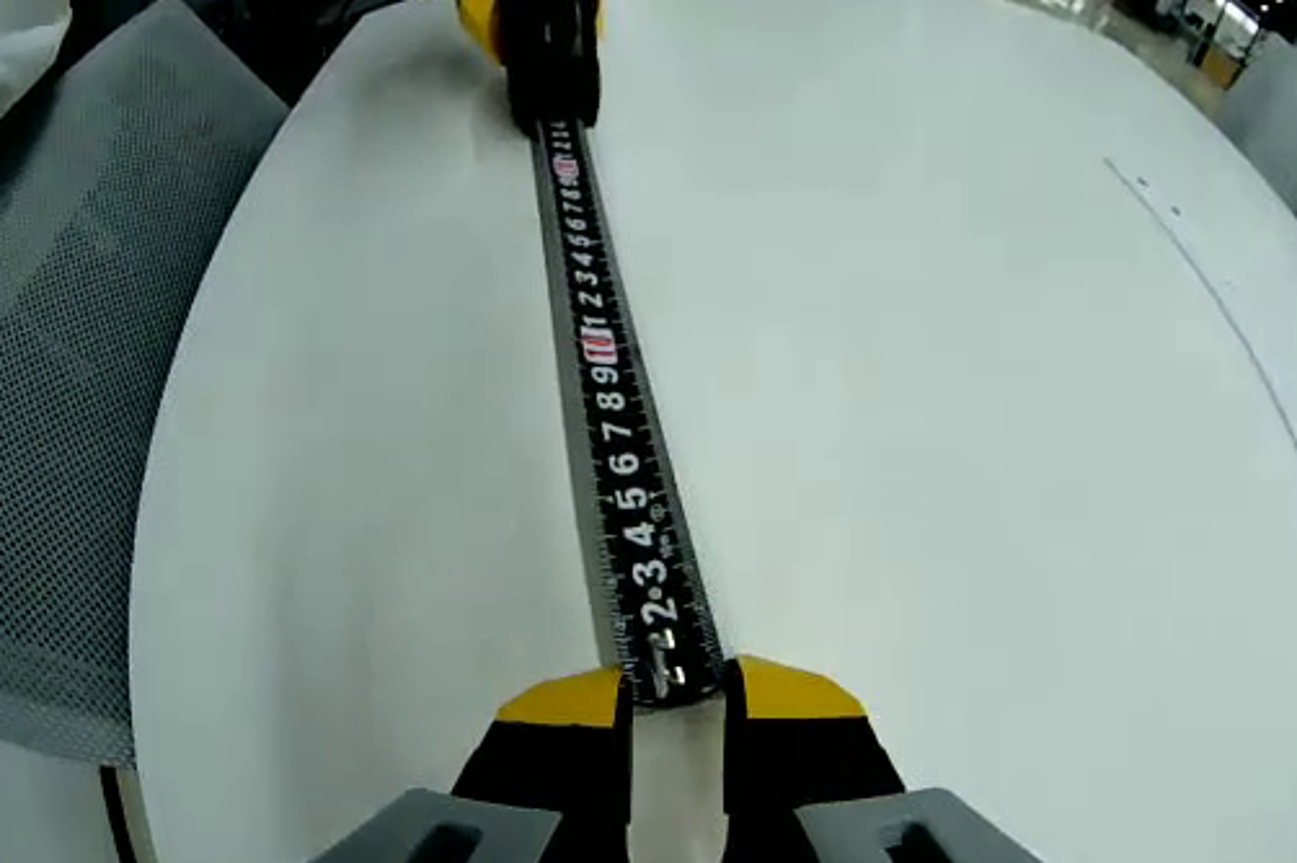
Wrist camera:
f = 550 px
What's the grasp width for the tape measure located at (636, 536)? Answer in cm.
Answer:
2.6 centimetres
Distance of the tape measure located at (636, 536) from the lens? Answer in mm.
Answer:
135 millimetres
